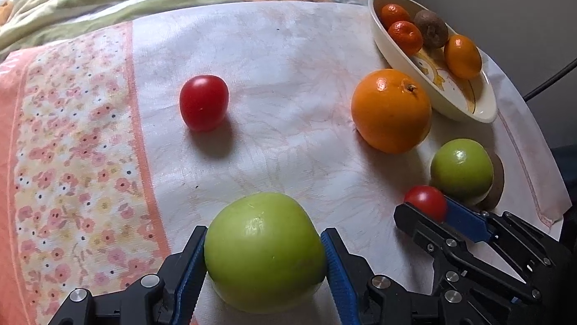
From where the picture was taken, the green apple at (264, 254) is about 8.4 centimeters away.
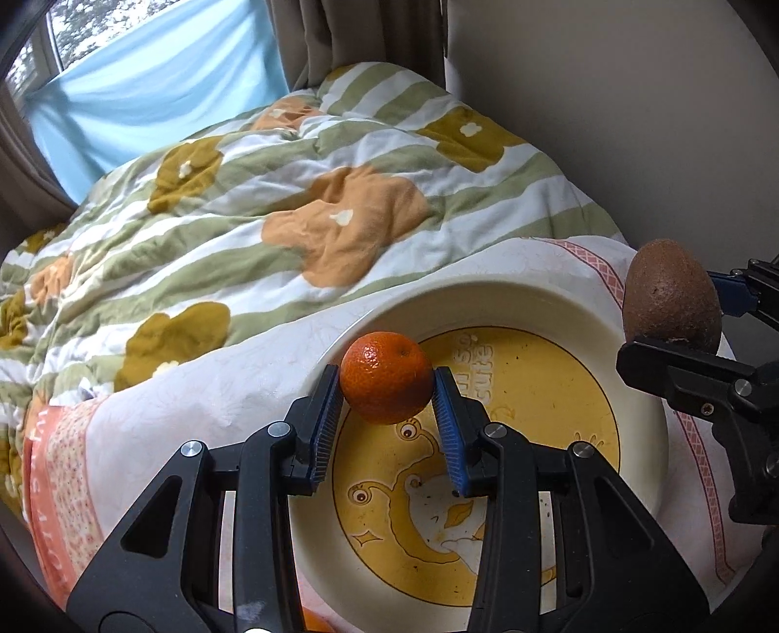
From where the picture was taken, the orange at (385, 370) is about 10.1 centimeters away.
